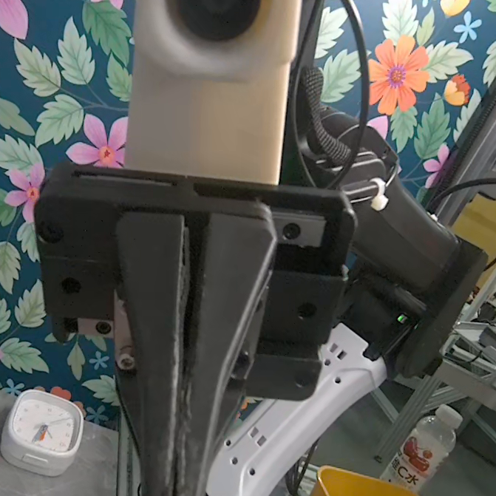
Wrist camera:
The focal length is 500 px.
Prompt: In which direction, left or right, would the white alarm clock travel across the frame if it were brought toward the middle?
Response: Right

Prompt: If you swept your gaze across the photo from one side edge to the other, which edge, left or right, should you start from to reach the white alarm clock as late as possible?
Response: Right

